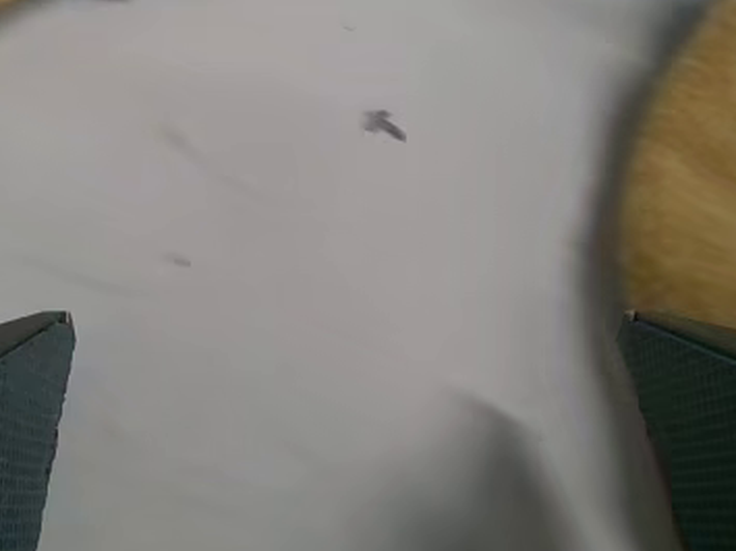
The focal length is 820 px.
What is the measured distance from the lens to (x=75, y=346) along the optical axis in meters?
0.098

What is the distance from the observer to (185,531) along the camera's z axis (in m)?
0.087

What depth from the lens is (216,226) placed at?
0.115 meters

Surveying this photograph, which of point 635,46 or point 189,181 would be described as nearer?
point 189,181

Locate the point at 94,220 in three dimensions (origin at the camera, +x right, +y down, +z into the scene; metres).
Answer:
(-0.038, -0.008, 0.109)

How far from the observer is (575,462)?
108 millimetres

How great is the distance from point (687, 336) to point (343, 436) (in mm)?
41

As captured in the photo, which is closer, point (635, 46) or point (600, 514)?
point (600, 514)

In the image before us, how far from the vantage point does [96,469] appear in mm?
89

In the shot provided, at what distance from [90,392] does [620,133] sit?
0.108 m

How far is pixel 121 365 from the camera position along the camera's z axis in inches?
3.85

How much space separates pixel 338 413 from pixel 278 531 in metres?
0.018

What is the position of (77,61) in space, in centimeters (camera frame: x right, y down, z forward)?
(-4.6, -3.5, 12.6)

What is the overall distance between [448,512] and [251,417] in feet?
0.086

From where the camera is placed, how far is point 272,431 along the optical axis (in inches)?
3.85

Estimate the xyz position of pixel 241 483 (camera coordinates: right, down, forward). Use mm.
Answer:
(-15, 24, 93)

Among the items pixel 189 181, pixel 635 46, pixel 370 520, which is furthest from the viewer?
pixel 635 46

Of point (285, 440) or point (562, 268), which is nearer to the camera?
point (285, 440)

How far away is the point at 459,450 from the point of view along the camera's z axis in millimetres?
104

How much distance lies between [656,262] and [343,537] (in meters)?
0.070

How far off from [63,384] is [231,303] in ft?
0.082

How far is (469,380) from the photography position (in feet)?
0.365

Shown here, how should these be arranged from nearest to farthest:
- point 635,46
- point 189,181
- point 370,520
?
point 370,520
point 189,181
point 635,46
